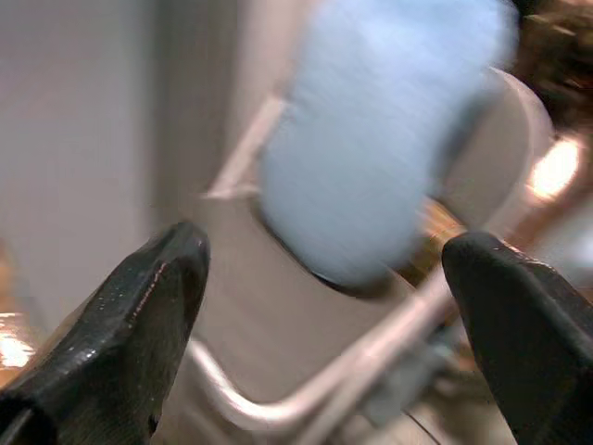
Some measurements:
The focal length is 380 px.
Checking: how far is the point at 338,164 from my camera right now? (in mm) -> About 541 millimetres
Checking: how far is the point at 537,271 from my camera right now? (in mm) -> About 73 millimetres
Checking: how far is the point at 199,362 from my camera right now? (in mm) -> About 437 millimetres
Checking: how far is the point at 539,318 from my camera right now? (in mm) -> About 66 millimetres
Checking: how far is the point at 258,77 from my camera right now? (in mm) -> About 855 millimetres
